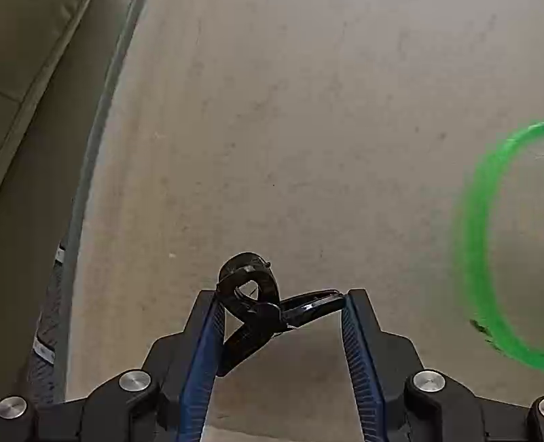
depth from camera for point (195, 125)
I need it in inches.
5.7 in

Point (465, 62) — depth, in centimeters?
14.4 cm

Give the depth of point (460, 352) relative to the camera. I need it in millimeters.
128 mm

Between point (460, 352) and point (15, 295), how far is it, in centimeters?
48.3 cm

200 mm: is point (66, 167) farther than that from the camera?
yes

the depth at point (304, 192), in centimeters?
13.9 cm

